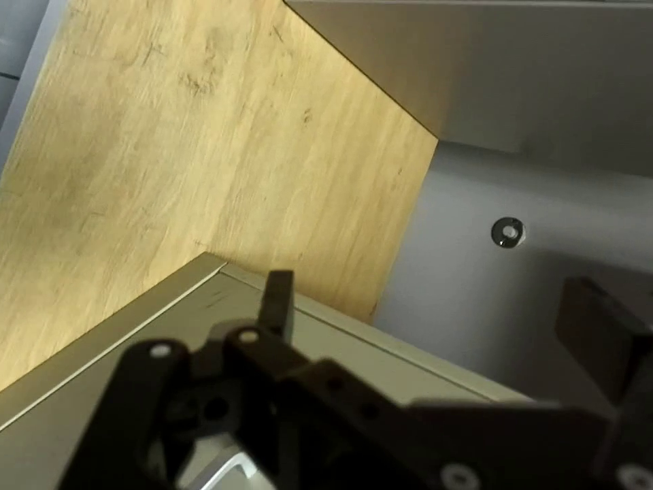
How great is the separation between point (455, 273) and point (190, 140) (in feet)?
3.019

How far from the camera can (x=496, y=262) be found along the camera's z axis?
1.217 metres

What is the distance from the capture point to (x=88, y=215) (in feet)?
1.408

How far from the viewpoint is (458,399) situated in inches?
14.13

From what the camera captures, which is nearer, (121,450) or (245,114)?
(121,450)

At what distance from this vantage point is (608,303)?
0.137 meters

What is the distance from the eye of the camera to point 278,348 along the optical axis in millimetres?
112

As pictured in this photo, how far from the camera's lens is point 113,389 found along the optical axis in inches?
3.76

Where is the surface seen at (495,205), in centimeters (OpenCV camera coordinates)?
(41.4, -9.8, 122.8)

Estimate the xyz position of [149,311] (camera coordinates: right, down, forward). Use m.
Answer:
(-0.171, 0.064, 0.480)

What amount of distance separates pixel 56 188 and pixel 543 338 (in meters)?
1.073

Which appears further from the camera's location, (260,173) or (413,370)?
(260,173)

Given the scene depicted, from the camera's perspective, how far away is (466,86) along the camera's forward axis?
0.580 m

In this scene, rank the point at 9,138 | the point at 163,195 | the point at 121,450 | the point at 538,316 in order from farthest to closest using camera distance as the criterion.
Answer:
the point at 538,316 → the point at 163,195 → the point at 9,138 → the point at 121,450

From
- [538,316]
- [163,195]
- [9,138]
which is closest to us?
[9,138]

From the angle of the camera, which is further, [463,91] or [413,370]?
[463,91]

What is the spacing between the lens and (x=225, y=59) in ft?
1.614

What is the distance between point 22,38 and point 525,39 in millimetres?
397

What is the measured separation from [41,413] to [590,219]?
1111mm

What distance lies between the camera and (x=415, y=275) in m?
1.318

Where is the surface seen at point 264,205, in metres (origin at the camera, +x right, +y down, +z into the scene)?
(-0.074, -0.047, 0.596)

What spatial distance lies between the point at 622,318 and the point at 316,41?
0.527m

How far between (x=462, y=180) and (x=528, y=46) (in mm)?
854
